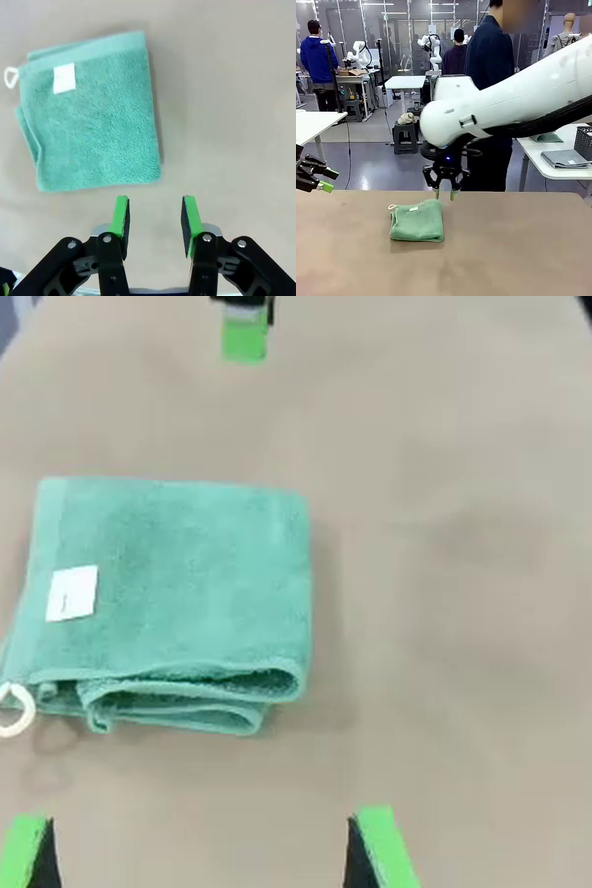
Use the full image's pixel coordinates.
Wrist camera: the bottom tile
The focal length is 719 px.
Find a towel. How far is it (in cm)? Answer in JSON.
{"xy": [167, 609], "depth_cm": 40.8}
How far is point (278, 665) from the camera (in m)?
0.371
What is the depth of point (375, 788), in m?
0.378
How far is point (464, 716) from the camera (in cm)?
39.9
